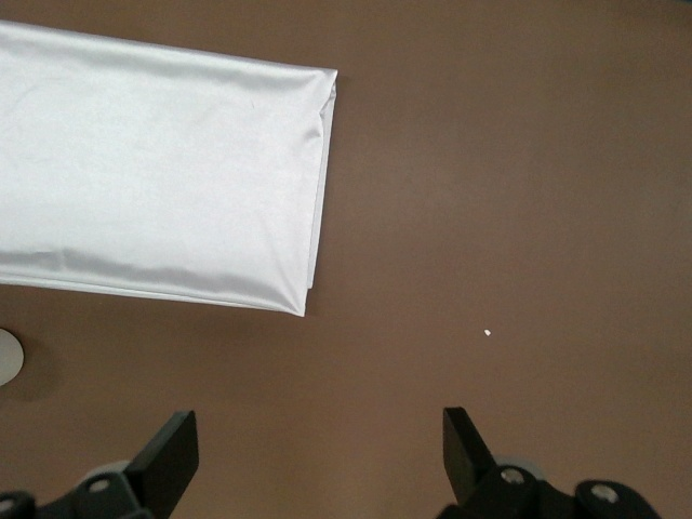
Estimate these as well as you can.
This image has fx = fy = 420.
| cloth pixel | (151, 173) |
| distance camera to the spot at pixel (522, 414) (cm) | 66 |
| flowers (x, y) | not found |
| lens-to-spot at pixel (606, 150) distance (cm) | 63 |
